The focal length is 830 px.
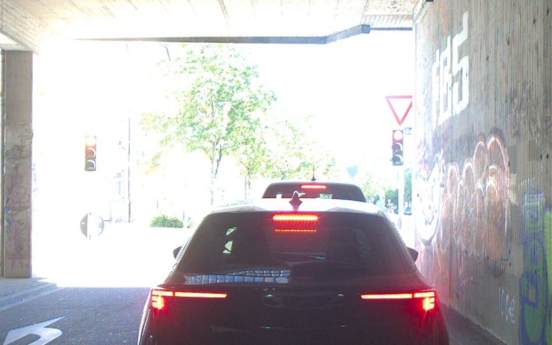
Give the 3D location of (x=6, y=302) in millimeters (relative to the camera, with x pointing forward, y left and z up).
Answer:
(12373, 3921, -1805)

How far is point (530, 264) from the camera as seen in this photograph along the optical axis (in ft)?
25.7

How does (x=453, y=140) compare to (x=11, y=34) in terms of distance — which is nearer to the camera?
(x=453, y=140)

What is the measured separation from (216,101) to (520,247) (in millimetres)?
47391

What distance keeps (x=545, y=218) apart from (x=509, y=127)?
1.62m

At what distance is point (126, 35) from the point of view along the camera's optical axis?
17.3m

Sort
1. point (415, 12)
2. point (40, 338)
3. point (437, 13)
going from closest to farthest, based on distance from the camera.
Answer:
1. point (40, 338)
2. point (437, 13)
3. point (415, 12)

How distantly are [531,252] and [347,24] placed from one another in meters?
9.43

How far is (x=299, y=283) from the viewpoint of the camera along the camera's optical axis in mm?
4250

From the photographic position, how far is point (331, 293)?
423cm

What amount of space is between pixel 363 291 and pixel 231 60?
51403 millimetres

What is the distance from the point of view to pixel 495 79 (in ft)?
30.7

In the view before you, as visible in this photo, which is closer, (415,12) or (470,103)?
(470,103)

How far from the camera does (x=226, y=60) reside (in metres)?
55.1

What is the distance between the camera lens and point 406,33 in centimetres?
1696

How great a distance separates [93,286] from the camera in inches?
604

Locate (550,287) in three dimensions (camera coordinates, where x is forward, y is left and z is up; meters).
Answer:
(7.13, -2.41, -0.96)

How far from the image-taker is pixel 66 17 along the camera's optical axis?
15.7 m

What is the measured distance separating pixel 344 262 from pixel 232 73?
53861 mm

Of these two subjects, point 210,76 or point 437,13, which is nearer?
point 437,13

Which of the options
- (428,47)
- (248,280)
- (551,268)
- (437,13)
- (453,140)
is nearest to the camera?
(248,280)

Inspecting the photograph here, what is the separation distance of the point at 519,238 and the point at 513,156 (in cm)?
83

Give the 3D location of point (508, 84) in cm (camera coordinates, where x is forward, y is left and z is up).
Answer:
(876, -248, 90)
